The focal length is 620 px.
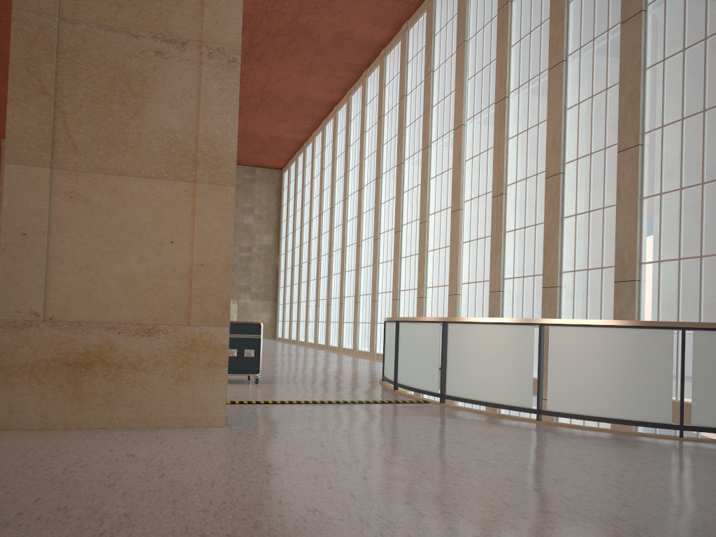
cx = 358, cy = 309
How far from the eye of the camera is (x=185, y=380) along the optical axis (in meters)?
8.85

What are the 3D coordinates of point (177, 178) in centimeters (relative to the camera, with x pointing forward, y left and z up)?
(889, 260, 187)

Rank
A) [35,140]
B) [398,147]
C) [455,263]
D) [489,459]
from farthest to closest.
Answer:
1. [398,147]
2. [455,263]
3. [35,140]
4. [489,459]

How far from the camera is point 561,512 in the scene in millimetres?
5297

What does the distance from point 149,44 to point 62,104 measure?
149 cm

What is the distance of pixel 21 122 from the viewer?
8253 mm

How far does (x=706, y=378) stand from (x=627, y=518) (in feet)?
16.6

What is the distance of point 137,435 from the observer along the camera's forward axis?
812 cm

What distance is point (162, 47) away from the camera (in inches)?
348

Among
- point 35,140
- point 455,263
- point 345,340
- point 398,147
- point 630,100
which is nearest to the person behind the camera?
point 35,140

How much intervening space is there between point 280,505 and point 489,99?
70.8 ft

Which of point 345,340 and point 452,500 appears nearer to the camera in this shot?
point 452,500

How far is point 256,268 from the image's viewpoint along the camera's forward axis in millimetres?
63090

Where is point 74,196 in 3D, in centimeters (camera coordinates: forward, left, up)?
(847, 388, 154)

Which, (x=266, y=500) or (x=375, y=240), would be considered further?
(x=375, y=240)

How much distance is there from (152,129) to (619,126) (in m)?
12.9

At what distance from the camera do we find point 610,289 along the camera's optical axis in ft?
55.5

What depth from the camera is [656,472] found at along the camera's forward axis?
23.0 ft

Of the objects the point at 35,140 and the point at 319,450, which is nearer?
the point at 319,450

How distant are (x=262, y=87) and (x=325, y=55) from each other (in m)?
6.91

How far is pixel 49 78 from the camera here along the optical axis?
836cm

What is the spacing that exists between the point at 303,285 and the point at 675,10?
40030 mm

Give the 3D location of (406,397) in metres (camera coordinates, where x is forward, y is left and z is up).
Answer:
(13.56, -1.07, -1.94)
